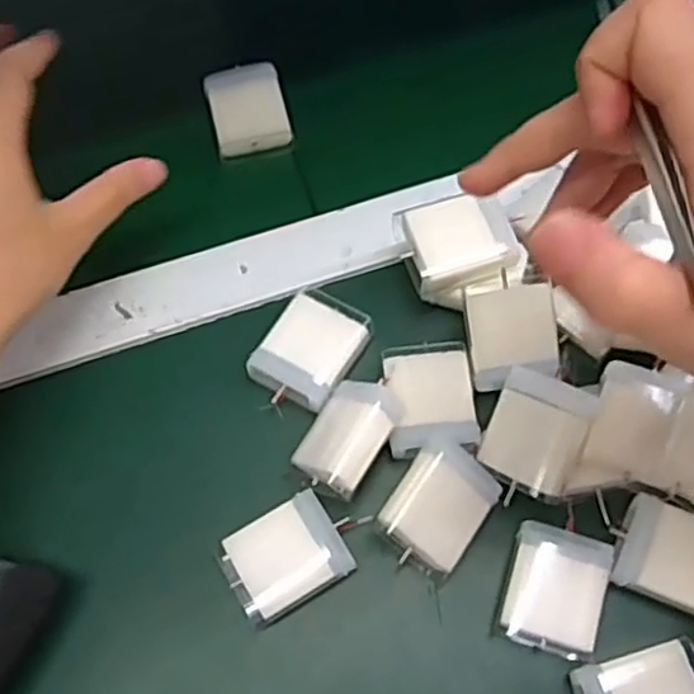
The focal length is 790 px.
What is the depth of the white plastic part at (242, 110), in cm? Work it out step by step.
Edges: (238, 66), (260, 154)
Real size ≈ 5.1 cm
Apparent size = √((260 − 238)² + (154 − 66)²) = 91 px
Distance from the camera = focal length × real size / apparent size = 790 × 5.1 / 91 = 44.3 cm
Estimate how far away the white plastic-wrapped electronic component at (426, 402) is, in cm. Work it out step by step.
Edges: (394, 350), (412, 458)
Real size ≈ 5.1 cm
Apparent size = √((412 − 394)² + (458 − 350)²) = 109 px
Distance from the camera = focal length × real size / apparent size = 790 × 5.1 / 109 = 37.0 cm
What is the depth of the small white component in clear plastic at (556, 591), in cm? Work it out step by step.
Edges: (570, 531), (541, 651)
Real size ≈ 5.3 cm
Apparent size = √((570 − 541)² + (651 − 531)²) = 123 px
Distance from the camera = focal length × real size / apparent size = 790 × 5.3 / 123 = 34.0 cm
